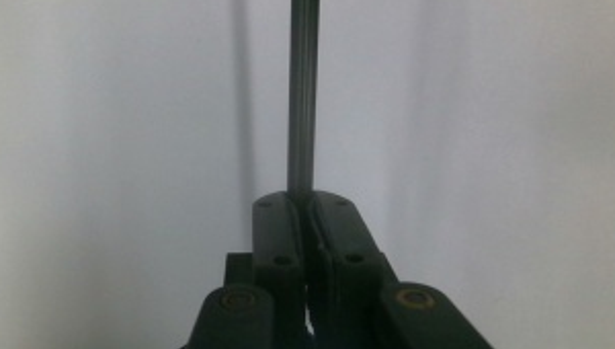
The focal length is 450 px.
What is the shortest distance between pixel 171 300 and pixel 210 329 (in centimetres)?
12.5

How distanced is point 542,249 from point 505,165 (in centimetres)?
3.5

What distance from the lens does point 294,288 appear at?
71mm

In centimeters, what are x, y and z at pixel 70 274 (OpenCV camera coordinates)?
(-9.6, 4.0, 16.9)

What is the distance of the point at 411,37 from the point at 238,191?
0.087m

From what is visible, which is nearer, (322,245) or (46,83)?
(322,245)

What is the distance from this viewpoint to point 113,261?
0.557 ft

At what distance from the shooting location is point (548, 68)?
0.579 feet

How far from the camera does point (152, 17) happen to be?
16.9 cm

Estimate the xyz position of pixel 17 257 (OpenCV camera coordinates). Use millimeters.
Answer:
(-119, 34, 168)

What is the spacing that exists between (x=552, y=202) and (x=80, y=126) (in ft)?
0.602

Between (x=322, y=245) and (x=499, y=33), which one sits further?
(x=499, y=33)

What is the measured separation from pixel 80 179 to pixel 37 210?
2.2 cm

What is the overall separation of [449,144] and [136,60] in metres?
0.124

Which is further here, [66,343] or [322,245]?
[66,343]

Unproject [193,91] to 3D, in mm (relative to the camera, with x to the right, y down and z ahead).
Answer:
(-44, -32, 170)

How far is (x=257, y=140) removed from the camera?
0.564 feet

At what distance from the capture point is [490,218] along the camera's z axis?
6.94 inches

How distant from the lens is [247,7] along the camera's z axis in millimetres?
171

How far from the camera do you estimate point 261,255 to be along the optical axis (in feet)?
0.245

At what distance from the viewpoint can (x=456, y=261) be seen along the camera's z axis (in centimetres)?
17.6
